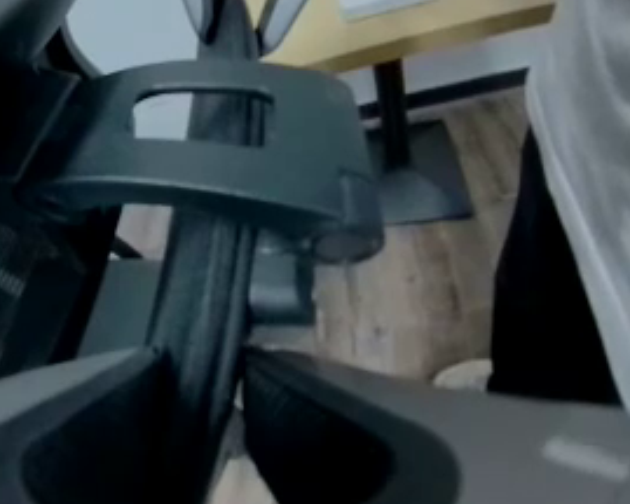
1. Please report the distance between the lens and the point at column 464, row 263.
Estimated at 1211 millimetres.
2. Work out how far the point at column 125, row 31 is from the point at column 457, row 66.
Looks like 1350 millimetres.
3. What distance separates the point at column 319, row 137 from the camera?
Somewhere near 120 millimetres.
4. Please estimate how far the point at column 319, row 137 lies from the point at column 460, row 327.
Straight line: 1133 millimetres.
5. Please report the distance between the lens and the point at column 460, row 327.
I'd estimate 1130 millimetres.
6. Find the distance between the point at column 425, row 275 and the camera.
Maybe 1208 millimetres.
